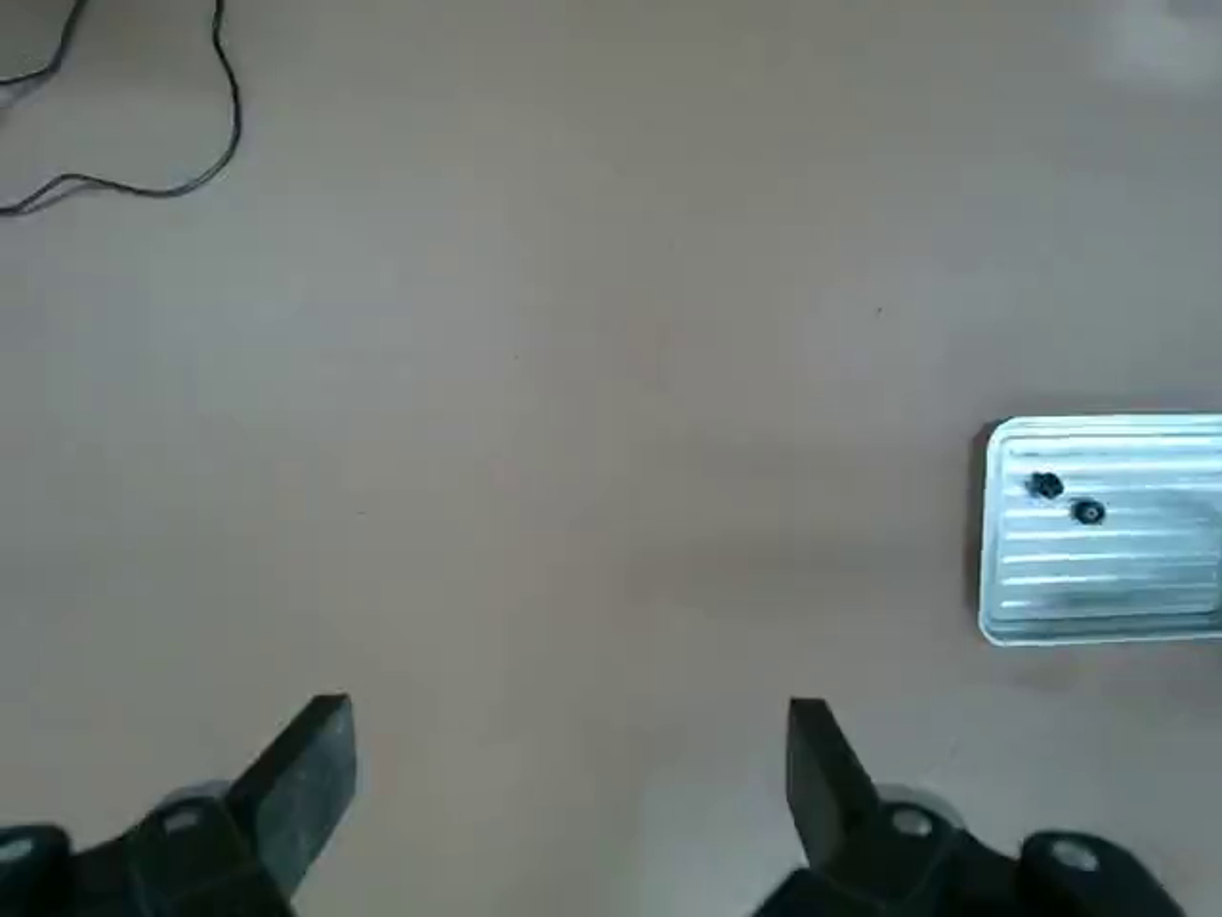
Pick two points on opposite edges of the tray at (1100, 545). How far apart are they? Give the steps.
Actual size ≈ 19.8 cm
Opposite edges: (1100, 417), (1100, 640)
Size in pixels = 640 - 417 = 223 px
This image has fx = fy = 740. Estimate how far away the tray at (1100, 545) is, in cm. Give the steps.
Distance = focal length · actual size / size in pixels = 740 · 19.8 / 223 = 65.7 cm
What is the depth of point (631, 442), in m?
0.61
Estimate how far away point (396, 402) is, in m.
0.59
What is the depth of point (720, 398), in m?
0.61
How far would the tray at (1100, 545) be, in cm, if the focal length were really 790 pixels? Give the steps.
Distance = focal length · actual size / size in pixels = 790 · 19.8 / 223 = 70.1 cm
